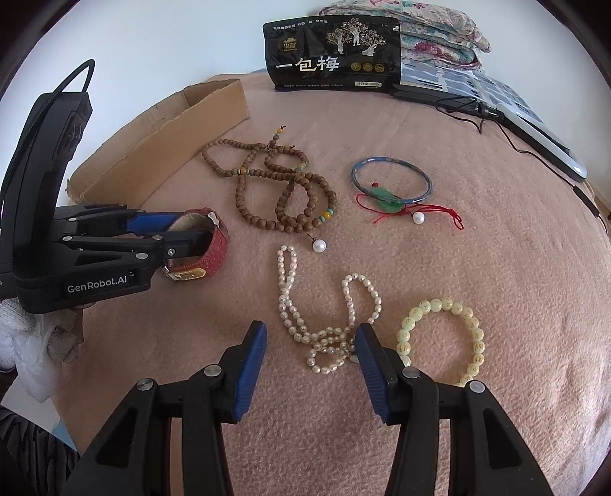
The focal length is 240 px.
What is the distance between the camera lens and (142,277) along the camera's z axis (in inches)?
3.75

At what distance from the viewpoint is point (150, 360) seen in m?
0.123

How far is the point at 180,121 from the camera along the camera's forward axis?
7.66 inches

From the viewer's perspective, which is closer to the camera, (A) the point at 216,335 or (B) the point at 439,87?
(A) the point at 216,335

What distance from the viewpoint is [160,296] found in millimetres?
148

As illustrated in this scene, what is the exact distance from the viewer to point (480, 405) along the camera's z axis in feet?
0.164

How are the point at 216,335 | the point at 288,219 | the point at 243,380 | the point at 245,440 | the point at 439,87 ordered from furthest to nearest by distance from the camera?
the point at 439,87, the point at 288,219, the point at 216,335, the point at 245,440, the point at 243,380

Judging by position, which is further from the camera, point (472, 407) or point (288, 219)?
point (288, 219)

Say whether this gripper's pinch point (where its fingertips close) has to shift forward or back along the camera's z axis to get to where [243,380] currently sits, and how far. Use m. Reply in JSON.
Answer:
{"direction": "back", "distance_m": 0.054}

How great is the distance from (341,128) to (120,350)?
0.310 meters

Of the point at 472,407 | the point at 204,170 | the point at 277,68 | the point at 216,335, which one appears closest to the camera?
the point at 472,407

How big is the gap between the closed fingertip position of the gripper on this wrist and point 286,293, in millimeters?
25

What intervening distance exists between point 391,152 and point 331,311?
0.570ft

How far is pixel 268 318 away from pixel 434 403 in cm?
9.9

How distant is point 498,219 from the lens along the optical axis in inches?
5.90

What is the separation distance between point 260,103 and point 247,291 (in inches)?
13.42

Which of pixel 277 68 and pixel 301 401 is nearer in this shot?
pixel 301 401

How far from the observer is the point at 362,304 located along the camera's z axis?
0.130m

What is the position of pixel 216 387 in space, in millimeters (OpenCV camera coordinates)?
(-31, 41, 68)

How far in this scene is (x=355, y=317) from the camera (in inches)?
4.99

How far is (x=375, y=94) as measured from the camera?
30.5 centimetres

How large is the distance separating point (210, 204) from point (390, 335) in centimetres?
17.3

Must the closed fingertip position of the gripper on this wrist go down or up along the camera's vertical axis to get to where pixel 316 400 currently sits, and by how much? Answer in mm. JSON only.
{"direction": "down", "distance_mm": 33}

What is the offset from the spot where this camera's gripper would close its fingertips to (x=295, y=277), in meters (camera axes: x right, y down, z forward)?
(-0.008, -0.029, 0.015)

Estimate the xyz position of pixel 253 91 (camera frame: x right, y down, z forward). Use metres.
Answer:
(-0.107, -0.349, 0.370)

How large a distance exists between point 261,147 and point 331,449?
0.263 m

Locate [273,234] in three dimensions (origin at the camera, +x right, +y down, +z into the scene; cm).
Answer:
(-2.4, -2.2, 16.3)
